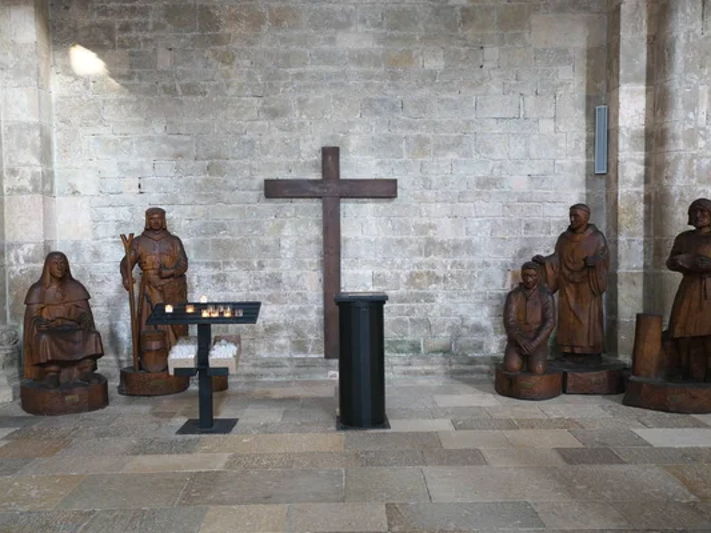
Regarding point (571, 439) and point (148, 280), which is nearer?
point (571, 439)

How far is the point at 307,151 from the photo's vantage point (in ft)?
23.5

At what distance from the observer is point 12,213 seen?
6.75 meters

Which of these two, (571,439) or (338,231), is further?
(338,231)

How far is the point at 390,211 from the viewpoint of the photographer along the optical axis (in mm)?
7204

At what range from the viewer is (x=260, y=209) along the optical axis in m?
7.18

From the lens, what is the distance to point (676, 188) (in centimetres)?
657

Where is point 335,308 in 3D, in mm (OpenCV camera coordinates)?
(-219, 462, 7142)

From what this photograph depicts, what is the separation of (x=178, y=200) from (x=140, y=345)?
170cm

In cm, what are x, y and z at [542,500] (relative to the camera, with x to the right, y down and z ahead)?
(107, 134, 371)

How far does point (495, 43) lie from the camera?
23.5 ft

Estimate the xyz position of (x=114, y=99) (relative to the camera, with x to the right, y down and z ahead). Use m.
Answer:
(-2.63, -1.83, 7.11)

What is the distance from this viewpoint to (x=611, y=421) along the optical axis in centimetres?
524

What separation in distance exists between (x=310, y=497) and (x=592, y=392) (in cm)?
345

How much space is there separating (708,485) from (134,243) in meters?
5.35

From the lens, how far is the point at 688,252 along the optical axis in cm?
571

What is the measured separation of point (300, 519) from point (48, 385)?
3341mm

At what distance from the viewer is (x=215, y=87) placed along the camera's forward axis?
7.11 meters

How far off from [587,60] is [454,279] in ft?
9.29

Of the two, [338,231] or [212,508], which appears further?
[338,231]

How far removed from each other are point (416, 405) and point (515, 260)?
2.29 meters

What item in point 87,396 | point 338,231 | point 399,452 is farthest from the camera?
point 338,231

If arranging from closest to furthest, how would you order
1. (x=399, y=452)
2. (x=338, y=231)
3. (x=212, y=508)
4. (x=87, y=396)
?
(x=212, y=508), (x=399, y=452), (x=87, y=396), (x=338, y=231)
